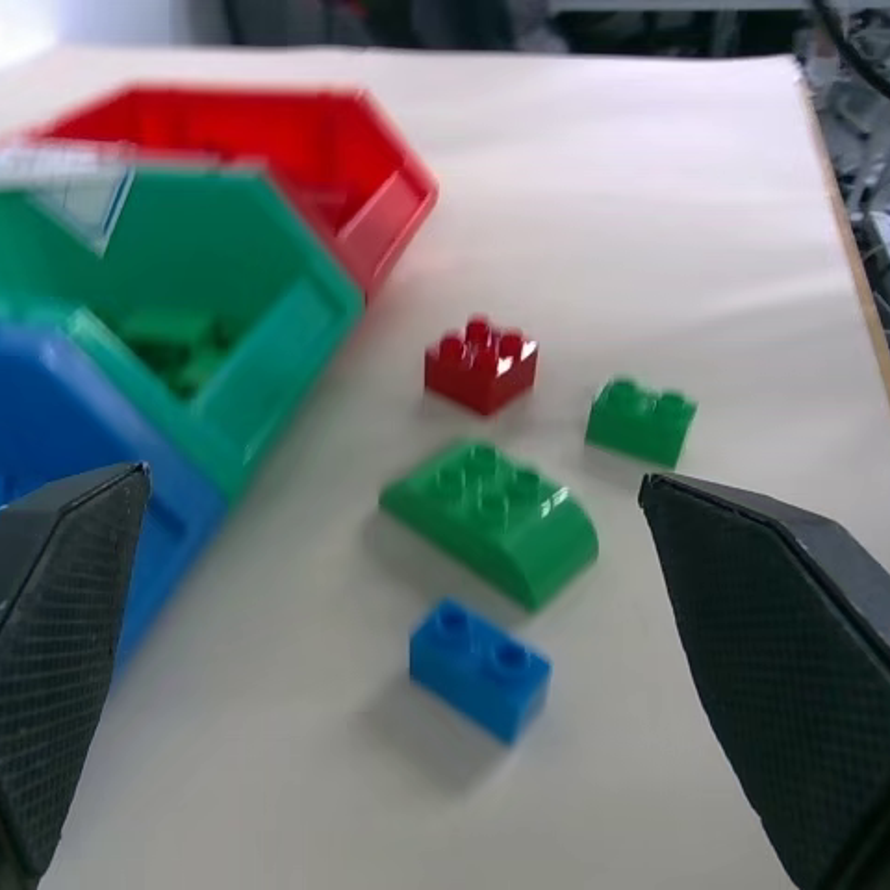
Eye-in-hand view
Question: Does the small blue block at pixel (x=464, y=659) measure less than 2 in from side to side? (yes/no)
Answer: Yes

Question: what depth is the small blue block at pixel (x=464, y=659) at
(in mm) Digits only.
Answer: 175

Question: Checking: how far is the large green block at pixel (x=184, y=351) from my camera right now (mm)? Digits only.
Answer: 279

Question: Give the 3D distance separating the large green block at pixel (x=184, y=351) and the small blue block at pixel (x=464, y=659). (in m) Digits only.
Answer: 0.16

